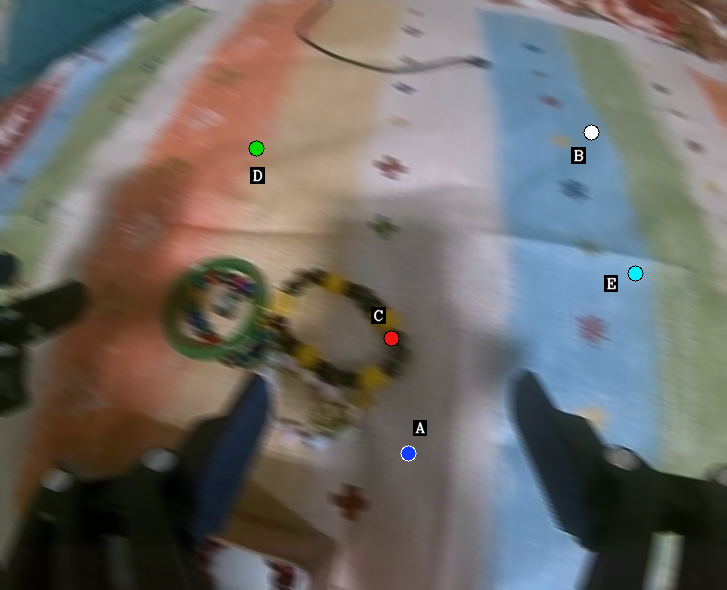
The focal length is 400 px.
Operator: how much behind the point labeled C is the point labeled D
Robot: Approx. 82 millimetres
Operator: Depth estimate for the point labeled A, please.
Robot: Approx. 197 millimetres
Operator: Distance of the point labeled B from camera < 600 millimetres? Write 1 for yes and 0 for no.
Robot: 1
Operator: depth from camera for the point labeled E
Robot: Approx. 230 millimetres
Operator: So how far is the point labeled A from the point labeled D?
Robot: Approx. 257 millimetres
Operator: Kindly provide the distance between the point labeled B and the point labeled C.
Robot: Approx. 269 millimetres
